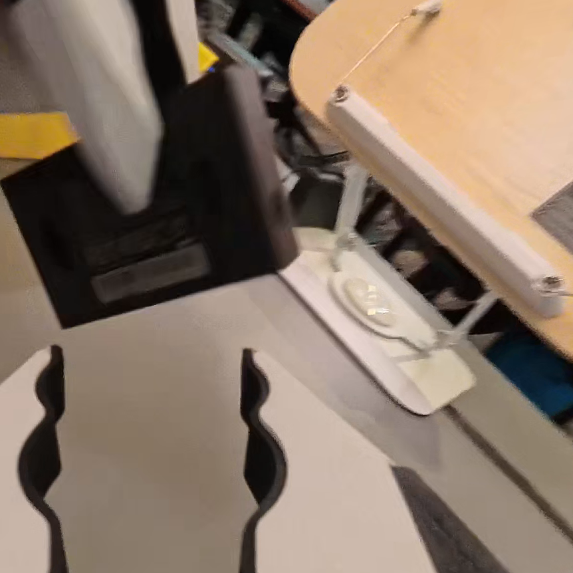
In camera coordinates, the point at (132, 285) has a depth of 17 cm.
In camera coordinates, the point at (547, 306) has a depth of 38 cm.
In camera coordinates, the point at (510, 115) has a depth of 43 cm.
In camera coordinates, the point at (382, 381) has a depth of 45 cm.
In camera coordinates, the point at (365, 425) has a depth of 39 cm.
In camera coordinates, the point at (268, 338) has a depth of 40 cm.
